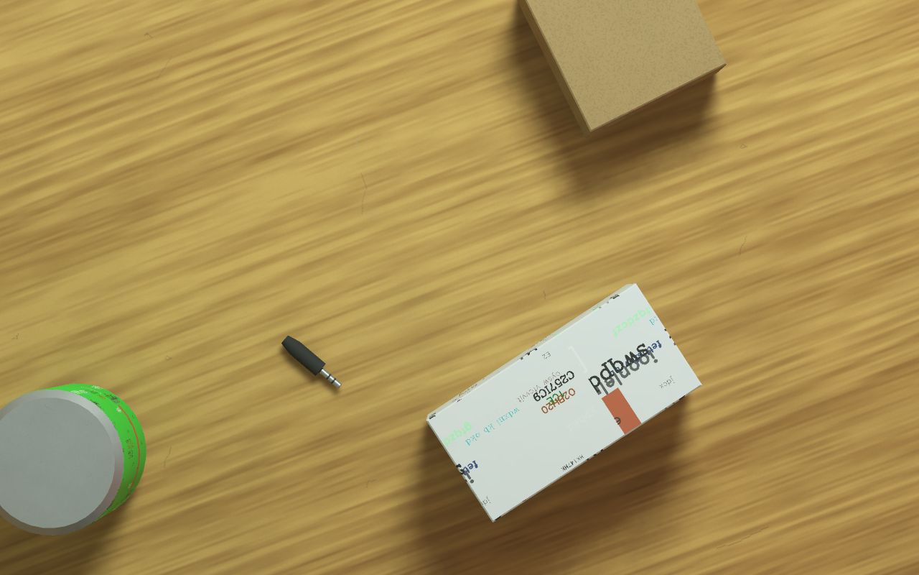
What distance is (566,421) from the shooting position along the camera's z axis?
144.9cm

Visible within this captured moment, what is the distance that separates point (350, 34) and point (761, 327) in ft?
0.902

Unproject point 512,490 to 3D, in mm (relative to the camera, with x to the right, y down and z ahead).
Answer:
(28, 105, 1448)

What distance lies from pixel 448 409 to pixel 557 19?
21.2cm

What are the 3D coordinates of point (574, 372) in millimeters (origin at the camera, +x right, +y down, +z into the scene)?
(60, 44, 1449)

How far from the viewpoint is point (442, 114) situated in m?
1.529

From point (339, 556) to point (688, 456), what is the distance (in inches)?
7.78

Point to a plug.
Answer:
(308, 359)

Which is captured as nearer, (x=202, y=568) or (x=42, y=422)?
(x=42, y=422)

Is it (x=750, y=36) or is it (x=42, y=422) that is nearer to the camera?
(x=42, y=422)

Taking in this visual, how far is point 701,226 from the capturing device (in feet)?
5.015

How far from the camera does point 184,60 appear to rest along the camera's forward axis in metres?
1.529

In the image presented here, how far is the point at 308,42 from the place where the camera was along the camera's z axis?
5.017 feet

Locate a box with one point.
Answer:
[563, 401]

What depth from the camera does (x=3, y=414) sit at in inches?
55.85

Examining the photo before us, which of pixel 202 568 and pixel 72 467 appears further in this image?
pixel 202 568

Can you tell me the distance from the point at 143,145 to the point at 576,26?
0.248m

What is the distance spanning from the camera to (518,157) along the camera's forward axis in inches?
60.19

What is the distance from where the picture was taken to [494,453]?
4.752 feet
